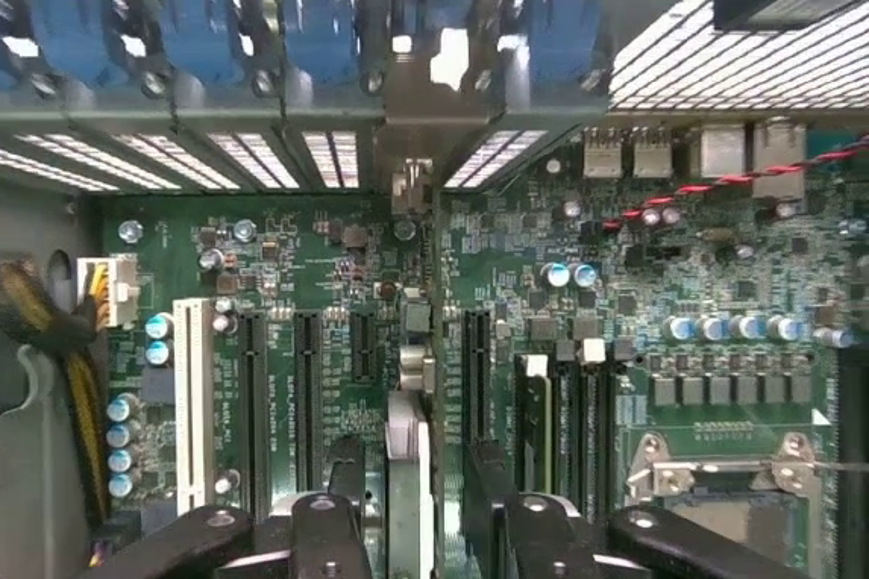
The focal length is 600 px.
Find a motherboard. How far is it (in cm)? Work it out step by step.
Location: (642, 340)
Edge pixels: (112, 404), (834, 360)
Size in pixels = sqrt((834 - 112)**2 + (404 - 360)**2) = 723 px
True size ~ 27.3 cm
Depth = focal length * true size / size in pixels = 600 * 27.3 / 723 = 22.7 cm
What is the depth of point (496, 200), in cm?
22.5
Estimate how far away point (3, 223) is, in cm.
17.2
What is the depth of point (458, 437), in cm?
22.3
